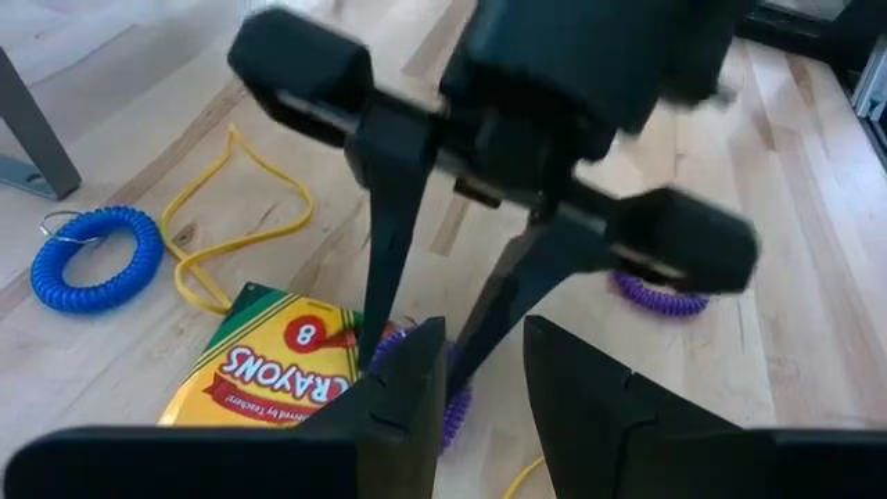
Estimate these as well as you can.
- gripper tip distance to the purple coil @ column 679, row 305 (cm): 17
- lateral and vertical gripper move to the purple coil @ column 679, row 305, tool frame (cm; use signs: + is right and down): [11, 5]
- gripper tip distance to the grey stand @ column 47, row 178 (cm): 23
